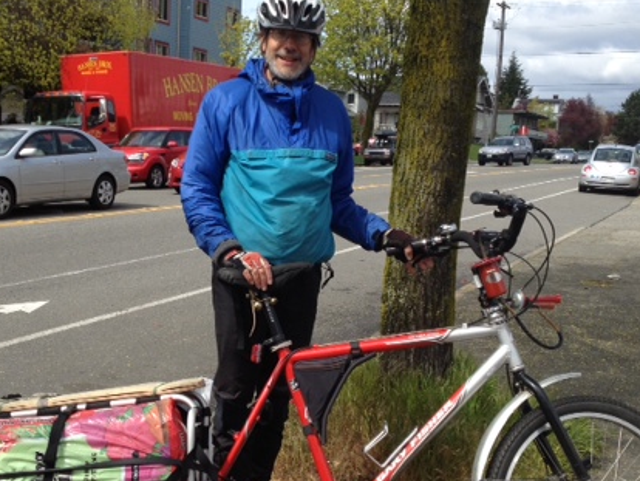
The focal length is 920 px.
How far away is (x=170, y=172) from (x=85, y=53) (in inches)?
258

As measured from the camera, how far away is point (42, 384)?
578 cm

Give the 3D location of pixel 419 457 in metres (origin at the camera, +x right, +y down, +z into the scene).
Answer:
(0.40, 0.88, 3.75)

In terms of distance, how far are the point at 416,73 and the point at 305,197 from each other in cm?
142

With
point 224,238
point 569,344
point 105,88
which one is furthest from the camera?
point 105,88

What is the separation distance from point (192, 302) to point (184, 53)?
4208cm

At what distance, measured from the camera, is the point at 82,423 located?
8.93ft

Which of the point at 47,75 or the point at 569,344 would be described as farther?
the point at 47,75

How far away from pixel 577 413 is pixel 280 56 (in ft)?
5.12

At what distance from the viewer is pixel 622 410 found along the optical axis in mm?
2993

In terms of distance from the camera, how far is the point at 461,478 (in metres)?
3.73

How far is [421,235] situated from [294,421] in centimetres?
107

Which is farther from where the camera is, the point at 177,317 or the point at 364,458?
the point at 177,317

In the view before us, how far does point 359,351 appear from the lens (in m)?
3.04

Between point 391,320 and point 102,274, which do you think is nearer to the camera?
point 391,320

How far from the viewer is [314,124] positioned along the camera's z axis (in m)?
3.23

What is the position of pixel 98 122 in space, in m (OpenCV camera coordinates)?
(-5.98, -3.17, 24.44)

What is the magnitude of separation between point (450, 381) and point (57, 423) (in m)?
2.08

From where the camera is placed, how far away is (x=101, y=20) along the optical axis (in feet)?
92.0

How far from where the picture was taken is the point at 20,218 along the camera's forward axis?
14.8 m

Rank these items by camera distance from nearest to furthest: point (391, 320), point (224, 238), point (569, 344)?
1. point (224, 238)
2. point (391, 320)
3. point (569, 344)

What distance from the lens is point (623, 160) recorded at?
27.7 meters

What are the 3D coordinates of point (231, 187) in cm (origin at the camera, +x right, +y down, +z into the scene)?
(-32, -19, 323)
